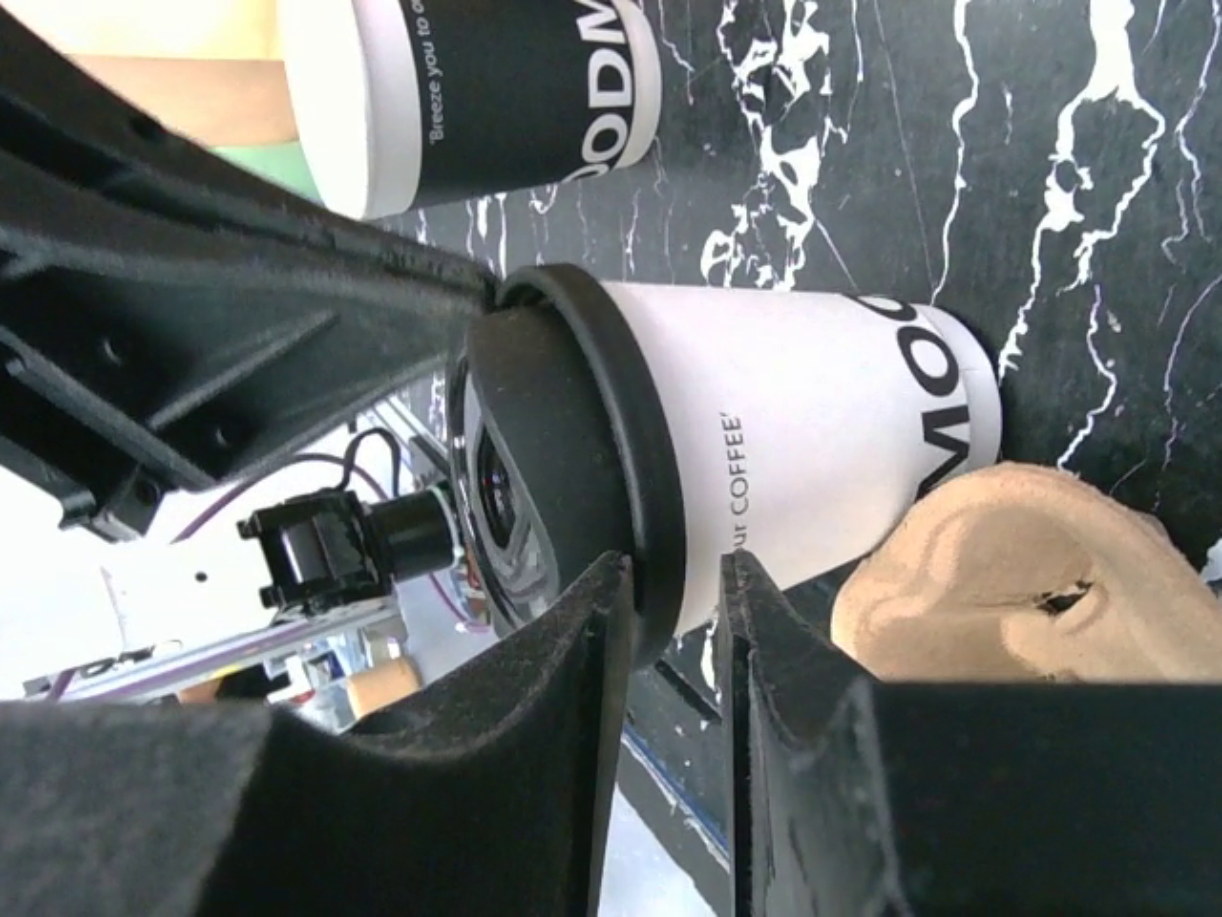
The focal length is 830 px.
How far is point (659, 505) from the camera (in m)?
0.149
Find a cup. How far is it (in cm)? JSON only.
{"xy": [466, 100], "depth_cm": 25.1}
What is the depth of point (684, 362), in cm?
16.2
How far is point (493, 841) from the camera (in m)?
0.063
